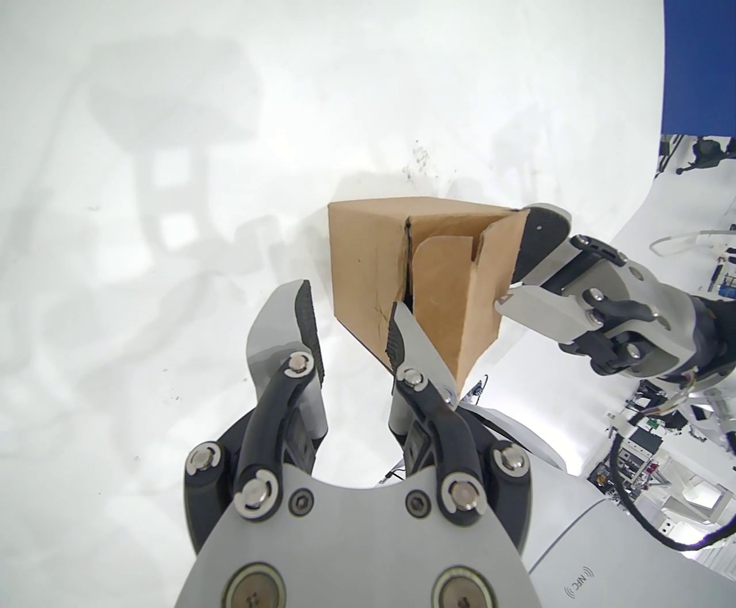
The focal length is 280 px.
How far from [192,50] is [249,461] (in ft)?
0.518

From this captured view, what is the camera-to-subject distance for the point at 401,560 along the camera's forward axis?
1.88 inches

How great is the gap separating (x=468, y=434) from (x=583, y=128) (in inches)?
13.78

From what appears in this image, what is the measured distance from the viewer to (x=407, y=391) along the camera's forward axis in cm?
8.5

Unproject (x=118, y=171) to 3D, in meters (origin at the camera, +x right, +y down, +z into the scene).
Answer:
(-0.105, -0.061, 0.114)

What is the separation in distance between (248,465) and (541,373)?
2.941 metres

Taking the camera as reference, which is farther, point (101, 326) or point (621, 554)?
point (621, 554)

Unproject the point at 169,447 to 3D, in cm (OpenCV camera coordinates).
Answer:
(-13.2, 9.5, 18.6)

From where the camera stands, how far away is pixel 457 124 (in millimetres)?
189

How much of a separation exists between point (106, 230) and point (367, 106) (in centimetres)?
15.0

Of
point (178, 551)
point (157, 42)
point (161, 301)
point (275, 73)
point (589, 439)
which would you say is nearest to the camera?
point (157, 42)

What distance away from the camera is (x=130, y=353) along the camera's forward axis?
151mm

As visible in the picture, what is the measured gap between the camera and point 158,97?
0.355 ft

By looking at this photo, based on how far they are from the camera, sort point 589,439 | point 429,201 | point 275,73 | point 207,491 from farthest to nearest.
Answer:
point 589,439
point 429,201
point 275,73
point 207,491

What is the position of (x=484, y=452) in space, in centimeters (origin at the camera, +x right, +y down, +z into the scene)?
(3.6, 4.0, 7.6)

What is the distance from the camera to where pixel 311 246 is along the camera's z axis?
0.580ft

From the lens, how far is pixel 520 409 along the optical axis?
2.532 metres

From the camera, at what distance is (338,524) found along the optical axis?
0.053 meters

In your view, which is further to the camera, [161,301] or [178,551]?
[178,551]

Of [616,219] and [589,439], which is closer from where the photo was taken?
[616,219]

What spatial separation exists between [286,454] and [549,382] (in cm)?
324.4

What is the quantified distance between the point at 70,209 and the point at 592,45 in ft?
1.349

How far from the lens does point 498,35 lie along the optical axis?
17.6 centimetres
